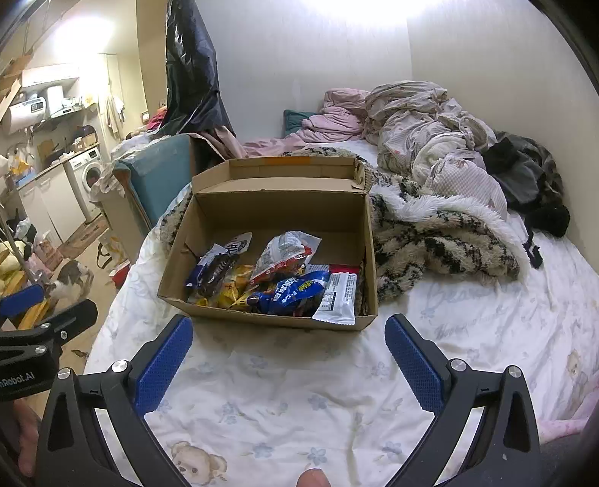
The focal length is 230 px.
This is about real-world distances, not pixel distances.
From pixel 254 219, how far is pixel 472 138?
2.548ft

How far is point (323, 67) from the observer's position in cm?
133.9

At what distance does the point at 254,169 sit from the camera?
510 millimetres

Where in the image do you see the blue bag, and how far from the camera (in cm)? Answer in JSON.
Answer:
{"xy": [294, 293], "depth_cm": 27.2}

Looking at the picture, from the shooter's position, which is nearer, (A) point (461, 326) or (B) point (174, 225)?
(A) point (461, 326)

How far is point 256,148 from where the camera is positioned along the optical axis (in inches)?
50.44

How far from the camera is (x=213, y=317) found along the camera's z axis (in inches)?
12.58

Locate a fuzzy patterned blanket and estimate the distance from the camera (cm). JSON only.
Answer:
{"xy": [431, 233], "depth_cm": 37.4}

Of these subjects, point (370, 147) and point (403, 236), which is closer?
point (403, 236)

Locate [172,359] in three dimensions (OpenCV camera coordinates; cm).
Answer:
(-5.5, 5.1, 8.3)

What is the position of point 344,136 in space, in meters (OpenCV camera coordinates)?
(0.298, -0.689, 1.383)

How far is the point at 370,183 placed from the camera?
0.338m

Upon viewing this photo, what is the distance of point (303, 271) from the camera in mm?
339

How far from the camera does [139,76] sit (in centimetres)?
229.4

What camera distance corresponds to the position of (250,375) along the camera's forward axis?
26.4cm

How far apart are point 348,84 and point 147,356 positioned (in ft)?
6.091

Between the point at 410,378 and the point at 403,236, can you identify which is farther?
the point at 403,236

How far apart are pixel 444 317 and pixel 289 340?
241 mm

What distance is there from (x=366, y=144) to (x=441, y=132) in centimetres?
69.3
